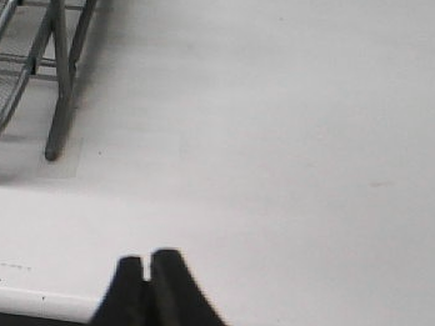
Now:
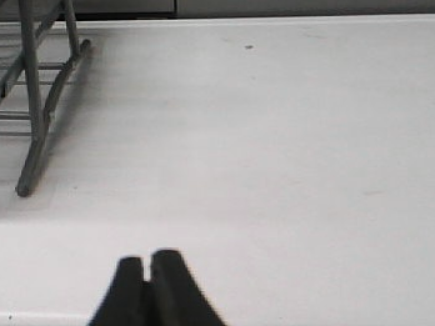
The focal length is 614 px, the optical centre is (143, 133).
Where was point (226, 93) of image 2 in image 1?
[252, 37]
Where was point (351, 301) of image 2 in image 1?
[343, 308]
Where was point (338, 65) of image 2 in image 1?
[370, 8]
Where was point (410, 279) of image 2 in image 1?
[398, 288]
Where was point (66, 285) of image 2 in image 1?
[92, 267]
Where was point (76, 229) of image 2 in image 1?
[101, 204]
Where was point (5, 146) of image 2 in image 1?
[33, 94]
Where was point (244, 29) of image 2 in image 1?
out of view
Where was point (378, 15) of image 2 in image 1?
out of view
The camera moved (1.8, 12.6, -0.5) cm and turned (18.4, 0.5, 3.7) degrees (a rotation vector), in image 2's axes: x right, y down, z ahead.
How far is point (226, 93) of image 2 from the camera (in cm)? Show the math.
Same point in image 1: (252, 37)
Lens distortion: small
Without the rotation = (252, 37) rotated by (-18.4, -0.5, -3.7) degrees = (246, 229)
Parallax in y = 229 - 93 = 136 px
Pixels from centre = 229 - 133 = 96 px
Depth = (focal length * move down - pixels from centre * move ahead) / parallax = (614 * 12.6 - 96 * (-0.5)) / 136 = (7736.4 - (-48)) / 136 = 7784.4 / 136 = 57.2 cm
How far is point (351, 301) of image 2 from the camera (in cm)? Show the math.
Same point in image 1: (343, 308)
Lens distortion: small
Without the rotation = (343, 308) rotated by (-18.4, -0.5, -3.7) degrees = (388, 534)
Parallax in y = 534 - 301 = 233 px
Pixels from centre = 534 - 133 = 401 px
Depth = (focal length * move down - pixels from centre * move ahead) / parallax = (614 * 12.6 - 401 * (-0.5)) / 233 = (7736.4 - (-200.5)) / 233 = 7936.9 / 233 = 34.1 cm
